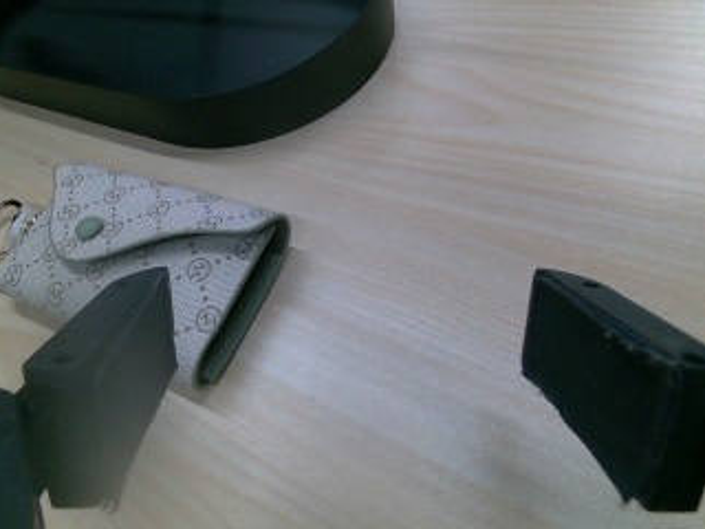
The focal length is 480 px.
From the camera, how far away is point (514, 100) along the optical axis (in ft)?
0.663

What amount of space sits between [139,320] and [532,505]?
0.108 metres

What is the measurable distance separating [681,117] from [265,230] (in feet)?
0.508

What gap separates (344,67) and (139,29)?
0.158 metres

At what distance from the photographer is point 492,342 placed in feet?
0.493

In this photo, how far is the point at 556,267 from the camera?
16.0cm

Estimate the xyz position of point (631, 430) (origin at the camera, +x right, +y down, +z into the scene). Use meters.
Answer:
(0.040, 0.024, 0.073)

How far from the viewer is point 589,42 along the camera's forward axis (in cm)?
21.2

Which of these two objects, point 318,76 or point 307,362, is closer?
point 307,362

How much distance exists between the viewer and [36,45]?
0.295 m

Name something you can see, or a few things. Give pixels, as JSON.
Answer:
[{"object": "grey patterned key pouch", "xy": [159, 258]}]

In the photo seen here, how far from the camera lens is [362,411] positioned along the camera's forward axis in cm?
14.5

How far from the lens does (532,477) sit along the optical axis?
130mm

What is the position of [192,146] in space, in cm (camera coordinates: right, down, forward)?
(-7.5, -5.5, 21.7)

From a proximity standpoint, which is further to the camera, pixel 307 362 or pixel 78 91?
pixel 78 91

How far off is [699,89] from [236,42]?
0.208m

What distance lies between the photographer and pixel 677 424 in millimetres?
67

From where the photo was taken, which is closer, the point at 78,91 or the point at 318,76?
the point at 318,76
